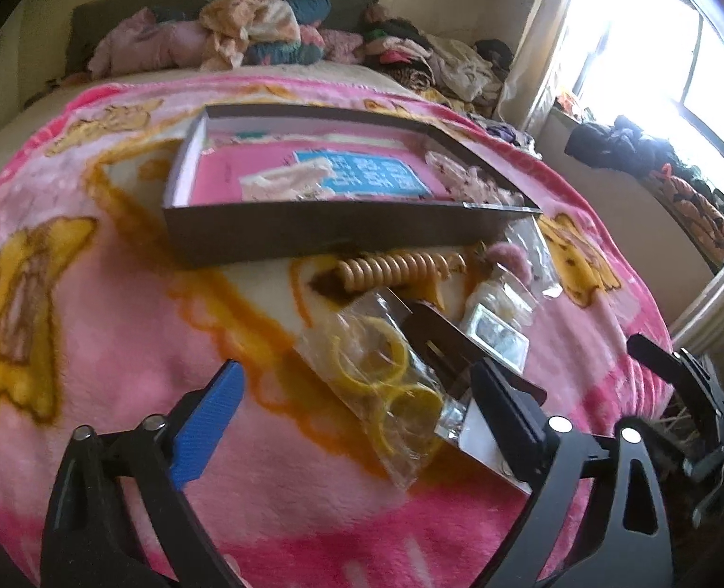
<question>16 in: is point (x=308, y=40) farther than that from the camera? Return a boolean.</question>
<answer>True</answer>
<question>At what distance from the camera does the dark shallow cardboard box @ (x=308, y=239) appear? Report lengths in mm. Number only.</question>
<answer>163</answer>
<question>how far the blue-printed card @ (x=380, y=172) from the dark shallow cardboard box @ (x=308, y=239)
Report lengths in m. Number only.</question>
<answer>0.147</answer>
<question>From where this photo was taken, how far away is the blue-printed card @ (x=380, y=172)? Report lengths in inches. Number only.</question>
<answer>10.6</answer>
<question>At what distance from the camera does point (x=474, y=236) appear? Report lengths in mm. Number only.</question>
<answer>218</answer>
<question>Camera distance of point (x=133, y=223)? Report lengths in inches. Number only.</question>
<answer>6.1</answer>
